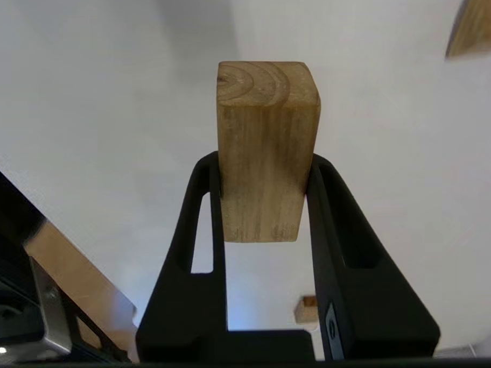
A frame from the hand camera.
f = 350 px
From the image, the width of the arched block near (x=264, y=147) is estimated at 2.8 centimetres.
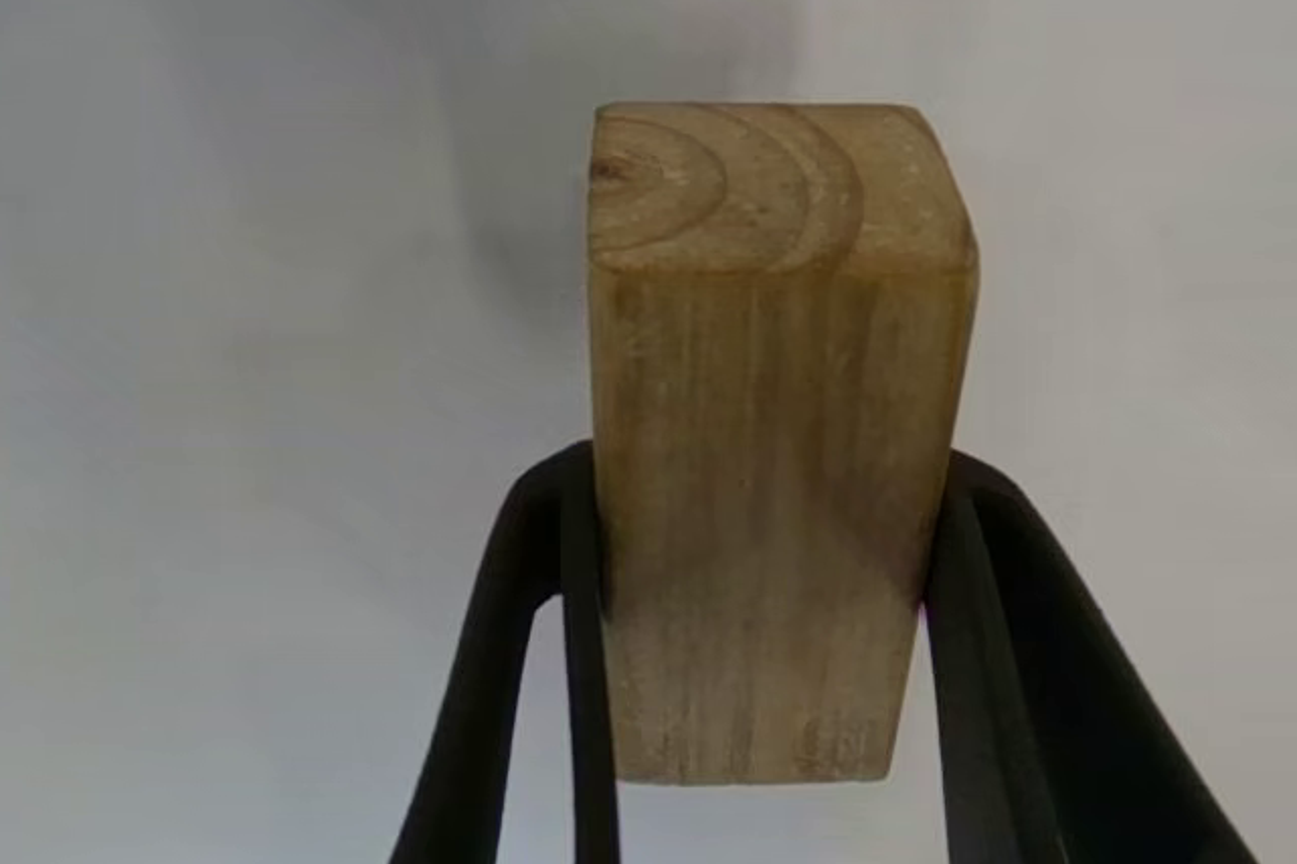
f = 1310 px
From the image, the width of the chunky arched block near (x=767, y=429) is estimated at 2.8 centimetres.
